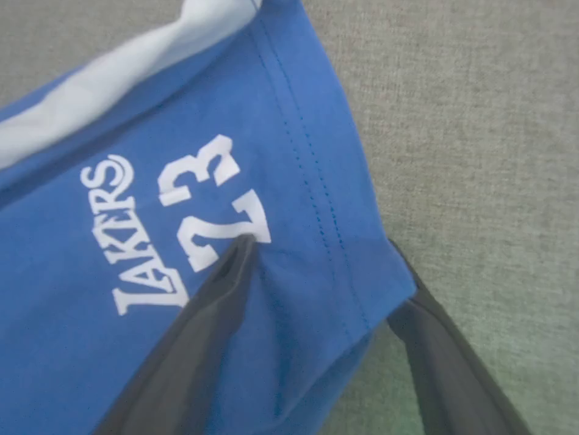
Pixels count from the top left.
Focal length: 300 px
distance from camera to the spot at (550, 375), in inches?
2.9 inches
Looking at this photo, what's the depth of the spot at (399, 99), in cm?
8.9 centimeters
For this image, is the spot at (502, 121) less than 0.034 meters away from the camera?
no
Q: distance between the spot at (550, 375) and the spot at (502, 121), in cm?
7.0 centimeters
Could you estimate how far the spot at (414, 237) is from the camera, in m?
0.084 meters
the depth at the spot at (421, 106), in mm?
87 millimeters
